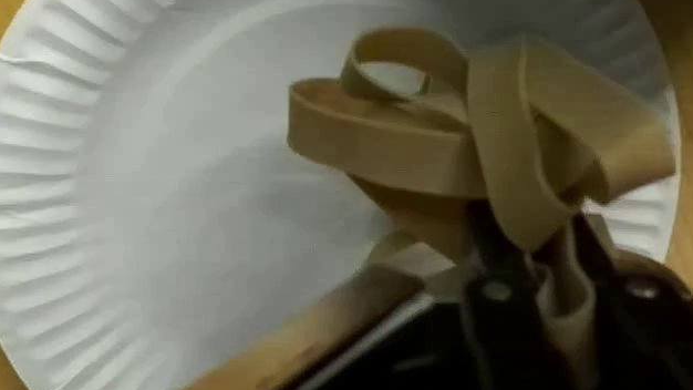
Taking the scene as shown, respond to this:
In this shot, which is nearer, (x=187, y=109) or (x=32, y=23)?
(x=32, y=23)

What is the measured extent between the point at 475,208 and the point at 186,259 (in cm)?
14.3

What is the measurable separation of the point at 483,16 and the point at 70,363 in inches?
6.90

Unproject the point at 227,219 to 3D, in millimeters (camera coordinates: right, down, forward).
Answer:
(-39, 8, 271)

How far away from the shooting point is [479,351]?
0.103 m

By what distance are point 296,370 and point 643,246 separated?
20.2cm

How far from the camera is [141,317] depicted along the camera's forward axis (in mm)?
277

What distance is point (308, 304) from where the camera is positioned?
0.285 meters

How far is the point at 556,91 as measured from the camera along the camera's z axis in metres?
0.148

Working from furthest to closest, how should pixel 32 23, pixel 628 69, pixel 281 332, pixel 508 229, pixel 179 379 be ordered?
pixel 179 379, pixel 628 69, pixel 32 23, pixel 508 229, pixel 281 332

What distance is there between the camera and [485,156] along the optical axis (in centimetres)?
14.3

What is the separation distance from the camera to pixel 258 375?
0.106 m

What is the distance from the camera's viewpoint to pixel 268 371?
106mm

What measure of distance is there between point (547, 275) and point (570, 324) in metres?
0.020

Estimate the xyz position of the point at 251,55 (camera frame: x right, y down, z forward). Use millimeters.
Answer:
(-29, -43, 254)

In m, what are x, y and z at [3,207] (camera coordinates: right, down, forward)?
(-0.104, 0.004, 0.253)

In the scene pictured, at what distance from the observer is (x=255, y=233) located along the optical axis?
0.274 metres

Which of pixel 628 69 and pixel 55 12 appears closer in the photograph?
pixel 55 12

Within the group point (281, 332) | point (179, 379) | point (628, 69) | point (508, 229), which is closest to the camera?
point (281, 332)

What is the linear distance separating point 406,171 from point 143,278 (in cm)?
14.7

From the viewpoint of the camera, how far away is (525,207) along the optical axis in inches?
5.46

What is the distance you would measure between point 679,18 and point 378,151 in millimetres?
158

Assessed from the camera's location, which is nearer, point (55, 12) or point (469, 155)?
point (469, 155)
